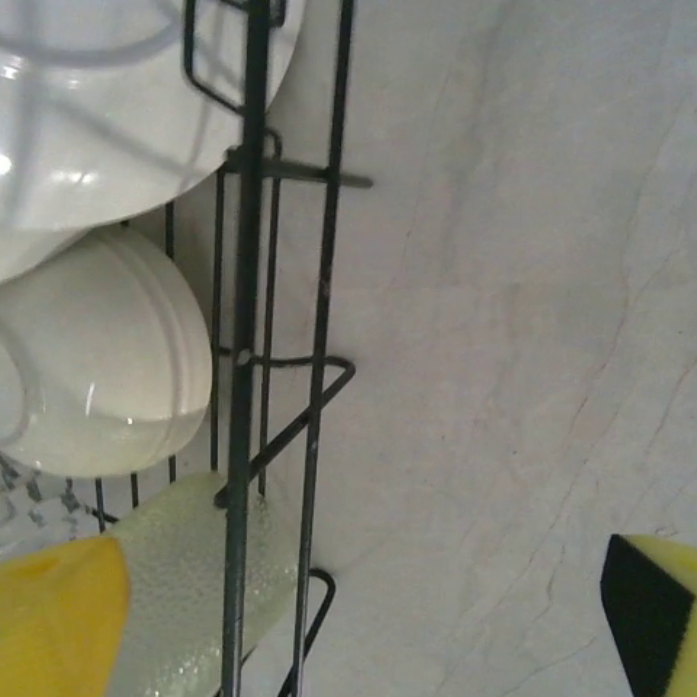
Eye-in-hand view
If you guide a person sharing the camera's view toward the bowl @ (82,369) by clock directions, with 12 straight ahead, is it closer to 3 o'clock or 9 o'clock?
9 o'clock
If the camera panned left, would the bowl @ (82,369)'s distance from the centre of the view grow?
no
